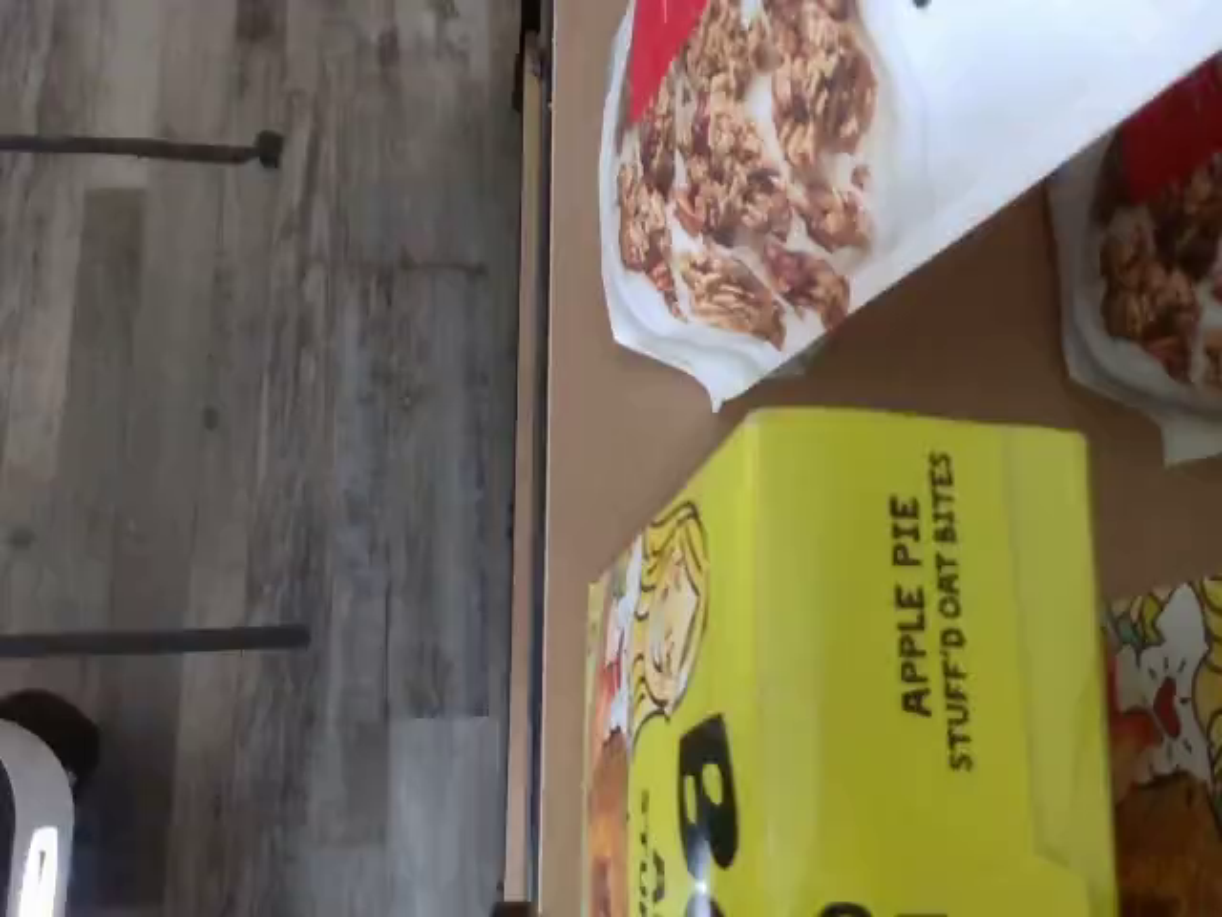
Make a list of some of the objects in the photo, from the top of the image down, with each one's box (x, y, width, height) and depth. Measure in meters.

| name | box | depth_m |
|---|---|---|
| white bag of nuts | [600, 0, 622, 409] | 0.218 |
| white bag of nuts | [1050, 57, 172, 405] | 0.296 |
| colorful cartoon package | [582, 409, 535, 508] | 0.145 |
| colorful cartoon package | [1106, 577, 116, 338] | 0.249 |

